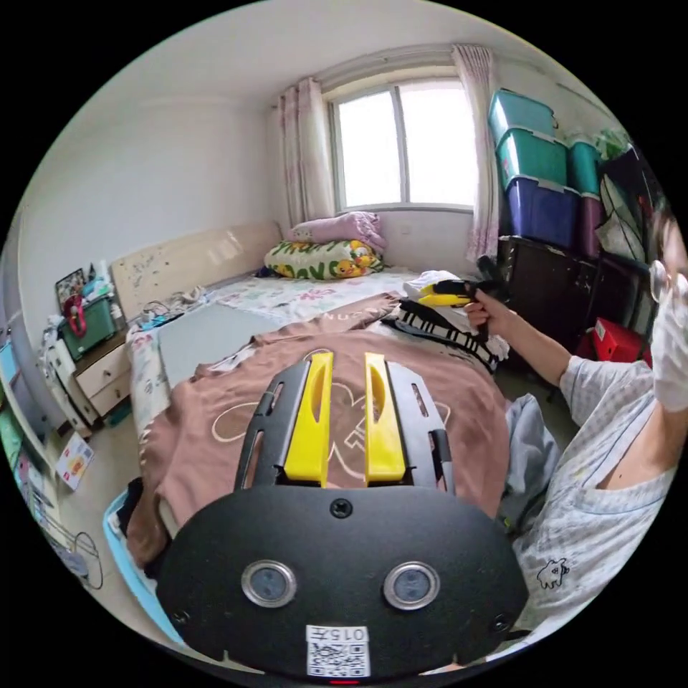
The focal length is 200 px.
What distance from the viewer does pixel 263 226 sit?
7.380ft

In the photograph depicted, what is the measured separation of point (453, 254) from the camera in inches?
64.99

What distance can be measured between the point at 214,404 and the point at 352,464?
0.386m

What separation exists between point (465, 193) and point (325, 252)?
1.525 m

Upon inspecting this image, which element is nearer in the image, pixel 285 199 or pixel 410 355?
pixel 410 355

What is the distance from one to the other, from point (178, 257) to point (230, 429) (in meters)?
2.239

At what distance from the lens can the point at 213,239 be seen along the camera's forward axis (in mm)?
1811

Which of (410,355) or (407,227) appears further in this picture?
(407,227)

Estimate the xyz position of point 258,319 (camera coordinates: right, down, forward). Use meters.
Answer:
(-0.438, -0.159, 0.955)

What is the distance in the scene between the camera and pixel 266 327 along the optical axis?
860mm

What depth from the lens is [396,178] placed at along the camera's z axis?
1692 millimetres

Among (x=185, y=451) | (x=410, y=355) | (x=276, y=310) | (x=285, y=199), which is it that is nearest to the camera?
(x=185, y=451)

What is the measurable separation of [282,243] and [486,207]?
2019 millimetres

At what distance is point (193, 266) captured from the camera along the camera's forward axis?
1721mm

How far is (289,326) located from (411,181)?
83.80 inches

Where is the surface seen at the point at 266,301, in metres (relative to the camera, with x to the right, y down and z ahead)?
(-0.522, -0.330, 1.264)

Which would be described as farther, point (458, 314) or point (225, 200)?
point (225, 200)

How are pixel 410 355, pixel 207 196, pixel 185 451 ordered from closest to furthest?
pixel 185 451 → pixel 410 355 → pixel 207 196

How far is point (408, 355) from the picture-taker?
590mm

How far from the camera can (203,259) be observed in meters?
1.795

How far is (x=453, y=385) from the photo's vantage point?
1.471 ft

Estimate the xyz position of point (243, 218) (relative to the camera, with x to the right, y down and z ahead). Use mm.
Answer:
(-1271, -1651, 2004)

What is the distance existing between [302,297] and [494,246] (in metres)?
1.549
